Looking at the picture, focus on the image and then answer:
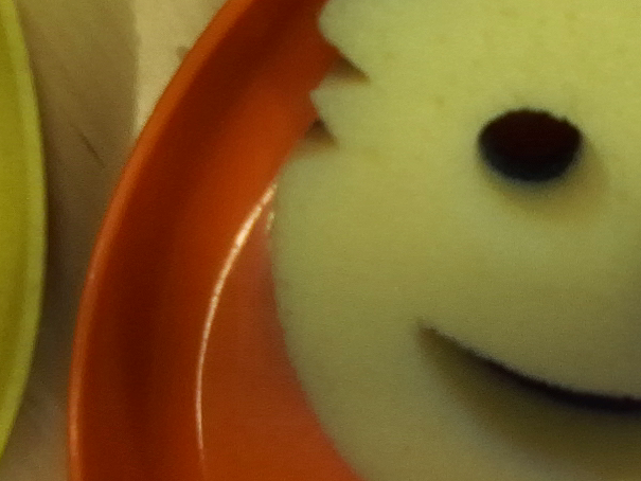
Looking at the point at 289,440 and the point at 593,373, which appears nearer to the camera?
the point at 593,373

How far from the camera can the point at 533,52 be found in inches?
5.70

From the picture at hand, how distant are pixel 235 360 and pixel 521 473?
0.062 metres

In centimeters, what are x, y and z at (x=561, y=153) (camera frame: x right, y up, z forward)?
(3.4, 1.3, 15.8)

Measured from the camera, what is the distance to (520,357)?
163 millimetres

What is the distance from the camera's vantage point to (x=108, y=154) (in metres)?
0.201

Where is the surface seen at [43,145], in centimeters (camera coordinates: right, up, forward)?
(-4.8, 1.7, 20.1)

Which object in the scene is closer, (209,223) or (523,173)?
(523,173)

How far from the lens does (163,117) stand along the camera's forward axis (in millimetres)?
169

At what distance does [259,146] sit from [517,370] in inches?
2.27

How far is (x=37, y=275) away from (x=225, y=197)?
0.108 ft

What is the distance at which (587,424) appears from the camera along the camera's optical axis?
0.554ft

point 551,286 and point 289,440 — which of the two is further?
point 289,440

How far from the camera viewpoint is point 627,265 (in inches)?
6.06

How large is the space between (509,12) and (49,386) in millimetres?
120

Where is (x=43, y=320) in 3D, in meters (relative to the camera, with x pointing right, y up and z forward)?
(-0.051, -0.015, 0.213)

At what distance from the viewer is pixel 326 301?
16.5 centimetres

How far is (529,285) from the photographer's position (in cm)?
15.8

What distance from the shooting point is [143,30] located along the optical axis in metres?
0.192

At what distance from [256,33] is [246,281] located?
0.163ft

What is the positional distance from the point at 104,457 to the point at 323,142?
76 millimetres
